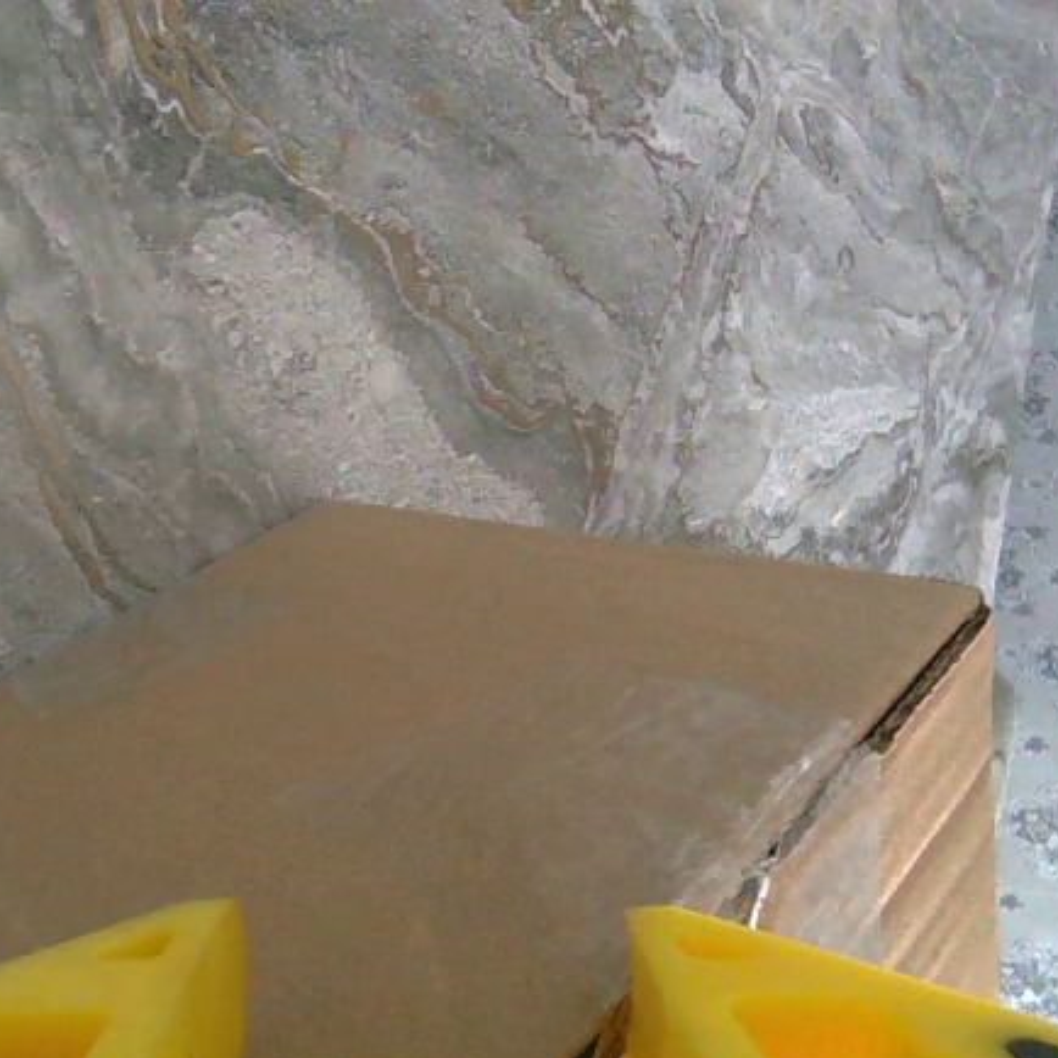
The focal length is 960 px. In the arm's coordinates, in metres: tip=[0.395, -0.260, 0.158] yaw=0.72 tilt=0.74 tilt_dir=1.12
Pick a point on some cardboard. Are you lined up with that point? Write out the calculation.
Cardboard: pixel (447, 742)
Spot straight below the gripper: (358, 909)
Error right in the picture: about 0.029 m
Error up in the picture: about 0.007 m
Picture right, in the arm's axes = (cos(yaw), sin(yaw)) = (cos(0.72), sin(0.72)) = (0.752, 0.659)
Picture up, in the arm's axes = (-sin(yaw), cos(yaw)) = (-0.659, 0.752)
Move = error right * picture right + error up * picture up = 0.029 * (0.752, 0.659) + 0.007 * (-0.659, 0.752) = (0.017, 0.024) m
Goal = tip + move = (0.395, -0.260) + (0.017, 0.024) = (0.412, -0.236) m
Distance to move = sqrt(0.017^2 + 0.024^2) = 0.029 m
Lined up (within 0.02 m)? 0.029 >= 0.02, so no
